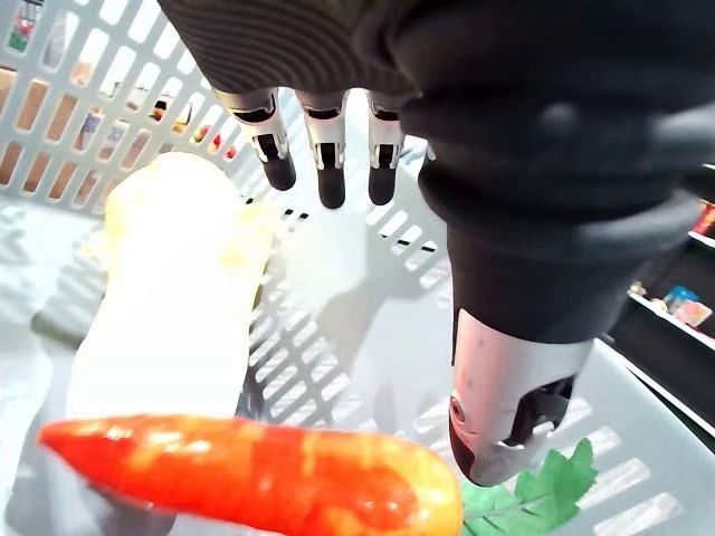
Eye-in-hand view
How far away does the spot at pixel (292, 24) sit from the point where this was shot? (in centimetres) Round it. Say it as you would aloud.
eight centimetres
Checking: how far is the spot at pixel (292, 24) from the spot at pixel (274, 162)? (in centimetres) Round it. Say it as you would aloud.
eleven centimetres
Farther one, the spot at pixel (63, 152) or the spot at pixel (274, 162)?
the spot at pixel (63, 152)
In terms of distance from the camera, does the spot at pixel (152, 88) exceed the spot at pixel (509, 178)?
yep
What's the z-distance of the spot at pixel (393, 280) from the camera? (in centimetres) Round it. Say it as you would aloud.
twenty-two centimetres
